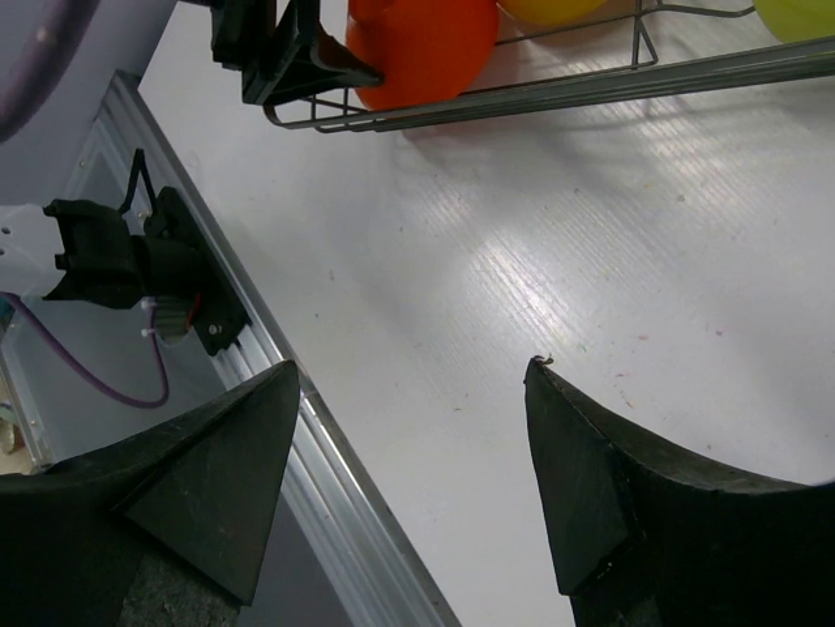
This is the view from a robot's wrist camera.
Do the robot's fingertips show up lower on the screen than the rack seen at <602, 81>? Yes.
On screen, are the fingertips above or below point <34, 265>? In the shot, the fingertips are below point <34, 265>.
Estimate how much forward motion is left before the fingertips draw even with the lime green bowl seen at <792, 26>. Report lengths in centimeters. 14.5 centimeters forward.
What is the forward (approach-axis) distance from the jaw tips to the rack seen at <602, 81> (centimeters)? Estimated 21.1 centimeters.
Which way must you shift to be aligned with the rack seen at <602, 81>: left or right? For the rack seen at <602, 81>, it's right.
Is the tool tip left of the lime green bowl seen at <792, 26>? yes
